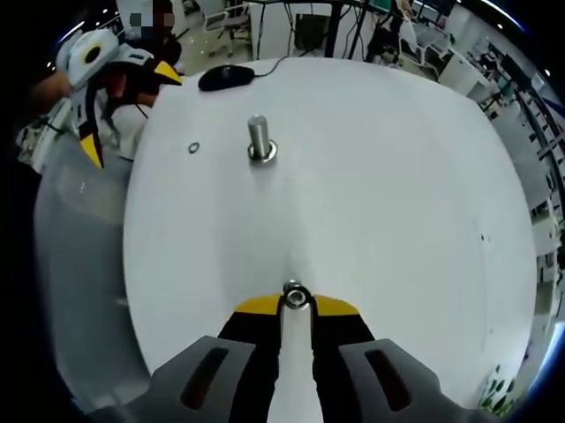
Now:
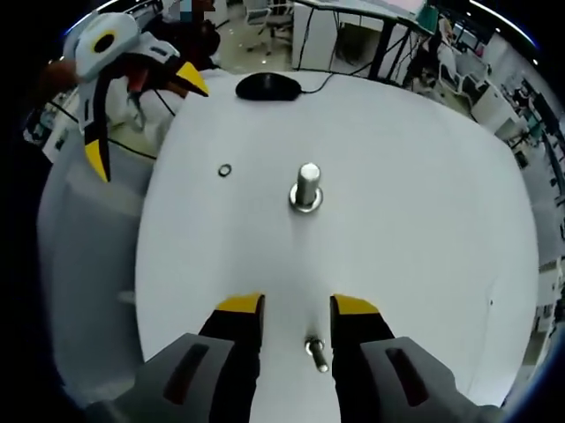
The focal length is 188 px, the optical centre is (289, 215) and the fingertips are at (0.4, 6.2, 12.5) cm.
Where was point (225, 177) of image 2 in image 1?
[195, 153]
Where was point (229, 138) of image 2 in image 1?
[195, 123]
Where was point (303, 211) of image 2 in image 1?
[262, 162]
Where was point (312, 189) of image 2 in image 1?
[265, 139]
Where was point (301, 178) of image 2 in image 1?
[251, 128]
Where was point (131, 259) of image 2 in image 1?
[119, 257]
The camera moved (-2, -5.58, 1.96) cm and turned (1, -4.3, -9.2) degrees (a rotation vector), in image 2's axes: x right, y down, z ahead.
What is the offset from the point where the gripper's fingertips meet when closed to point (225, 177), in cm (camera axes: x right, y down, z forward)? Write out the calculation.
Match in image 1: (195, 153)
Lens distortion: too large to triangulate
Depth ≈ 22.4 cm
Right of the camera ≈ -8.1 cm
Down from the camera ≈ -4.8 cm
From the fingertips = (right, down, depth) − fingertips = (-8.1, -4.8, 22.4) − (0.4, 6.2, 12.5) = (-8.5, -11.0, 9.9) cm
Is that point where the fingertips would close? no
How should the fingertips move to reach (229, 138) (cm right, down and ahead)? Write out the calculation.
Match in image 1: (195, 123)
Lens distortion: too large to triangulate
Depth ≈ 24.4 cm
Right of the camera ≈ -8.7 cm
Down from the camera ≈ -11.0 cm
From the fingertips = (right, down, depth) − fingertips = (-8.7, -11.0, 24.4) − (0.4, 6.2, 12.5) = (-9.1, -17.2, 11.9) cm
Is that point where the fingertips would close? no
